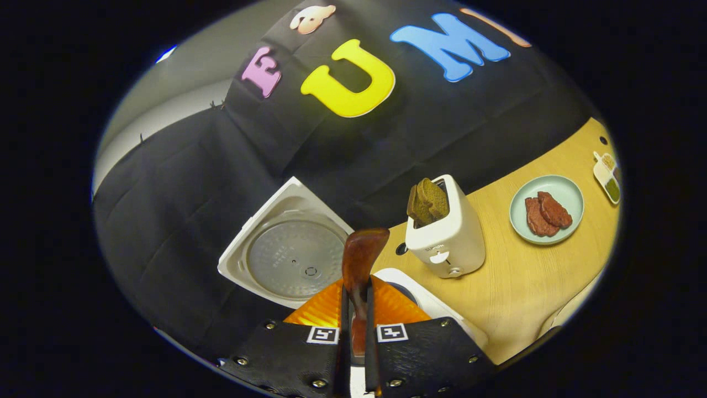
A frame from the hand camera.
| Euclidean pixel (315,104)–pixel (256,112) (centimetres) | 37 |
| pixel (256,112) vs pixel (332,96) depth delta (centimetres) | 15 |
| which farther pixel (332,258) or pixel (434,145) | pixel (434,145) |
